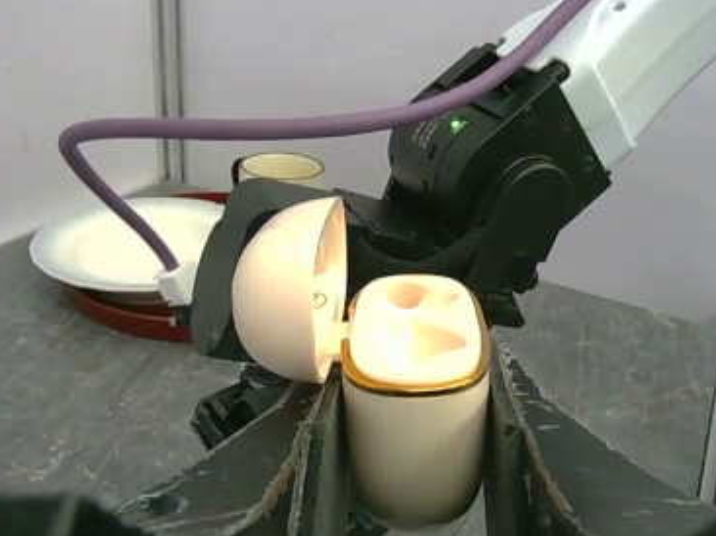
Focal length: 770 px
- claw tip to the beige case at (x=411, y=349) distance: 29 mm
